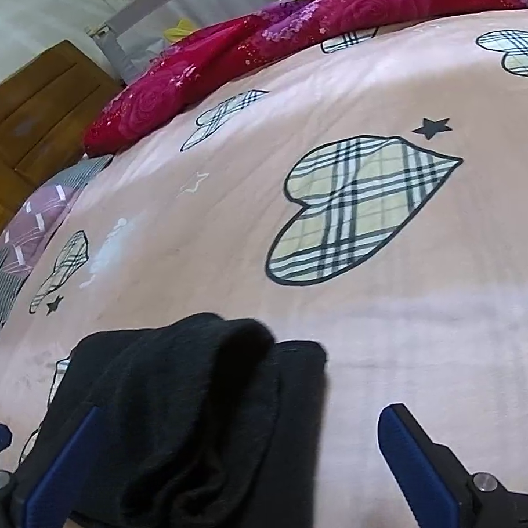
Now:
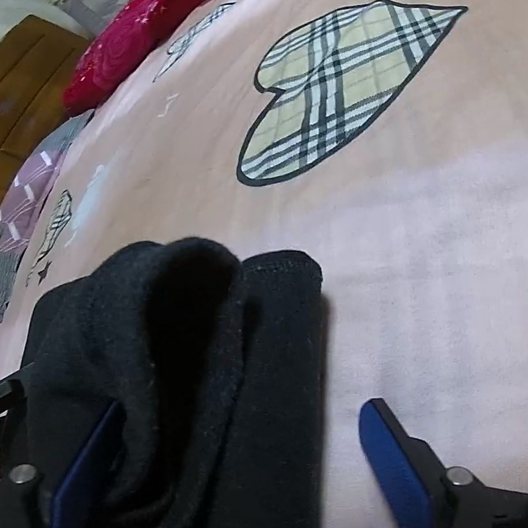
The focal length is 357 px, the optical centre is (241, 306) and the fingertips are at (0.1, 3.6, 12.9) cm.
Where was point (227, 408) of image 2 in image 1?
[271, 427]
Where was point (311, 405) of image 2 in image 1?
[312, 439]
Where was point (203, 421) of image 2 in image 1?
[248, 430]
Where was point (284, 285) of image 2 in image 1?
[305, 362]
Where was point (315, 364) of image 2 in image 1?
[316, 414]
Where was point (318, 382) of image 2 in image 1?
[316, 427]
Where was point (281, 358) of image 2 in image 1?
[299, 410]
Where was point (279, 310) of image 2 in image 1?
[300, 377]
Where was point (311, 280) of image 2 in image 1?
[321, 361]
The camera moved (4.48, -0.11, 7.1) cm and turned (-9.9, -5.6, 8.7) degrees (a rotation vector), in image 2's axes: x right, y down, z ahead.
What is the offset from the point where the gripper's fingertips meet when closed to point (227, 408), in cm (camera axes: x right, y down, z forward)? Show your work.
Same point in image 1: (271, 427)
Lens distortion: small
Without the rotation = (271, 427) rotated by (9.9, 5.6, -8.7) degrees = (318, 355)
Disparity in x = 318 − 227 = 91 px
Pixels from centre = 318 − 241 = 77 px
Depth = (focal length × move right − pixels from centre × move ahead) ÷ disparity = (357 × 4.48 − 77 × 7.1) ÷ 91 = (1599.36 − 546.7) ÷ 91 = 1052.66 ÷ 91 = 11.6 cm
Right of the camera = (x − centre x) × depth ÷ focal length = (227 − 241) × 11.6 ÷ 357 = -0.5 cm
Down from the camera = (y − centre y) × depth ÷ focal length = (408 − 306) × 11.6 ÷ 357 = 3.3 cm
From the fingertips = (right, down, depth) − fingertips = (-0.5, 3.3, 11.6) − (0.1, 3.6, 12.9) = (-0.6, -0.3, -1.3) cm
Would closing now pinch that exact spot? yes
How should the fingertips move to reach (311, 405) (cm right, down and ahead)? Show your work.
Same point in image 1: (312, 439)
Lens distortion: too large to triangulate
Depth ≈ 11.6 cm
Right of the camera ≈ 2.4 cm
Down from the camera ≈ 3.4 cm
From the fingertips = (right, down, depth) − fingertips = (2.4, 3.4, 11.6) − (0.1, 3.6, 12.9) = (2.3, -0.2, -1.3) cm
Would closing now pinch that exact spot? maybe
